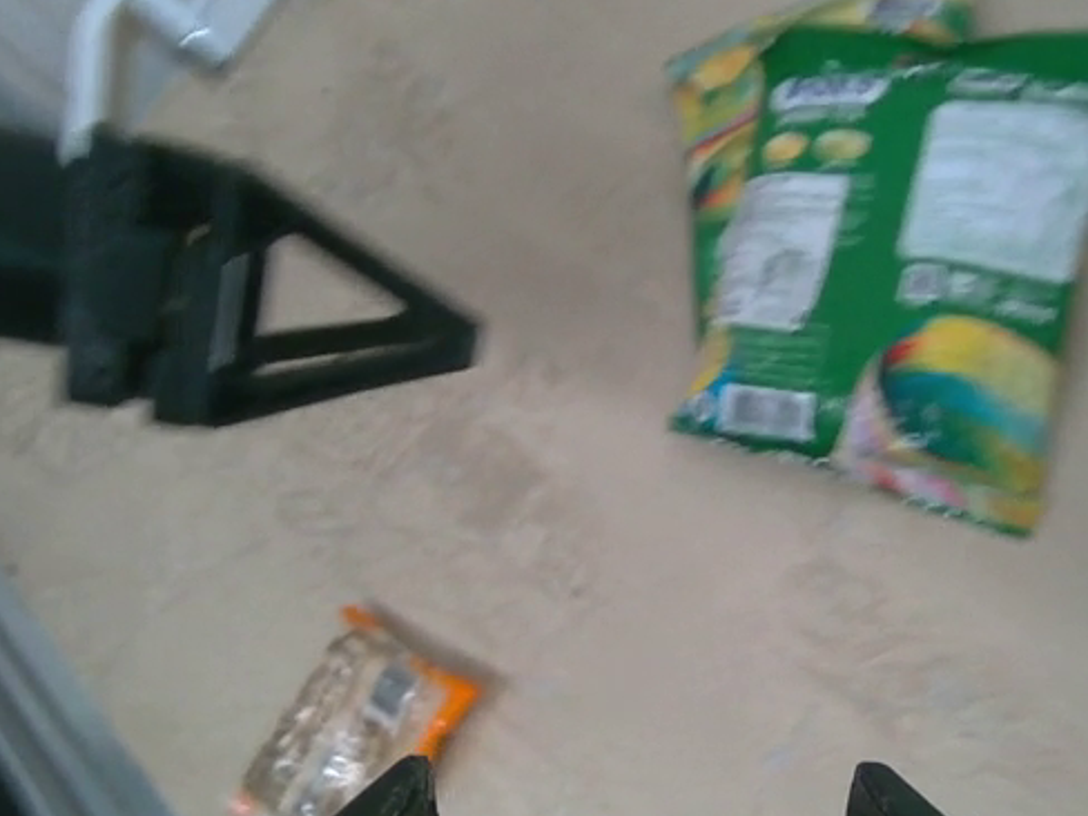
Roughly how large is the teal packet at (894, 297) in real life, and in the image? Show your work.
Real size ≈ 15.7 cm
Edges: (854, 475), (952, 49)
Size in the image = sqrt((952 - 854)^2 + (475 - 49)^2) = 437 px
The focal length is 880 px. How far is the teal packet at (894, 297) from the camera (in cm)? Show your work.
Distance from the camera = focal length * real size / size in the image = 880 * 15.7 / 437 = 31.6 cm
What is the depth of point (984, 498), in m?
0.297
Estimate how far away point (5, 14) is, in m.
0.558
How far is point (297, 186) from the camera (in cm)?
49.6
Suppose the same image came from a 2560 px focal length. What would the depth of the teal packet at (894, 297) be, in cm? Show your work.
Distance from the camera = focal length * real size / size in the image = 2560 * 15.7 / 437 = 92.0 cm
